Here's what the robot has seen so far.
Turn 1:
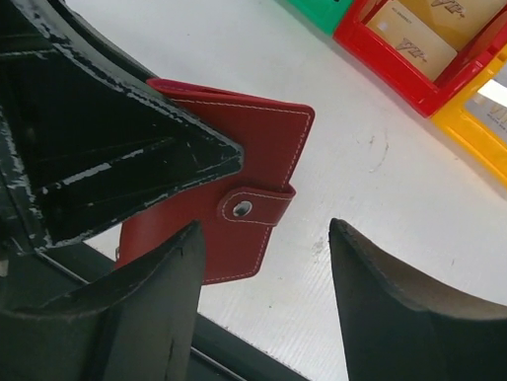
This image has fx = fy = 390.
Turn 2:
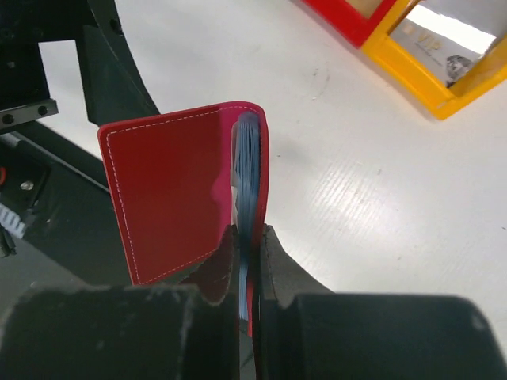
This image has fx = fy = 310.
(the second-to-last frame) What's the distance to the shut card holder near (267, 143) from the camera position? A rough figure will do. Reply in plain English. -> That's 17 centimetres.
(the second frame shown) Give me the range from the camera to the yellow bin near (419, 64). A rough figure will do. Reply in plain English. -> Looks like 31 centimetres.
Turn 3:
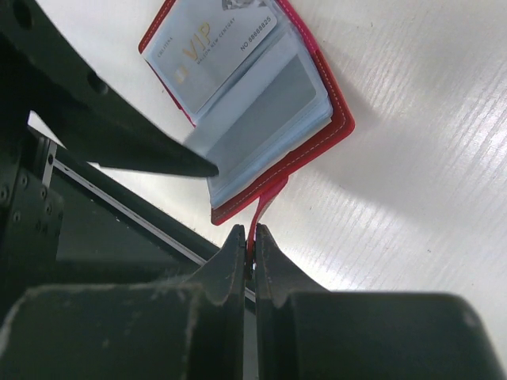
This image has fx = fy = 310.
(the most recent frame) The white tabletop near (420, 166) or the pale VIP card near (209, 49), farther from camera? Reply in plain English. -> The pale VIP card.
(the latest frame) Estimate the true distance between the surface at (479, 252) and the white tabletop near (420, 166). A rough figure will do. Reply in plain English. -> 6 centimetres
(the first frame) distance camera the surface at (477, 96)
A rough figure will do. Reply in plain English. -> Estimated at 36 centimetres.
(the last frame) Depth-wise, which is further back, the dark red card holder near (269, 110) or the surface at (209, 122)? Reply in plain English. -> The surface at (209, 122) is the more distant one.
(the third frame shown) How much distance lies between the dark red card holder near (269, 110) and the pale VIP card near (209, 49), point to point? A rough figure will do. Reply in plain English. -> They're about 7 centimetres apart.
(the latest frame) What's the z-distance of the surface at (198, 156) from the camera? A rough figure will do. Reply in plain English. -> It's roughly 17 centimetres from the lens.
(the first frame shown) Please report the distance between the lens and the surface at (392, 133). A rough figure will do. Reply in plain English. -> Its depth is about 38 centimetres.
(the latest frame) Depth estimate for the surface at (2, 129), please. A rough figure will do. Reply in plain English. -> Its depth is about 11 centimetres.
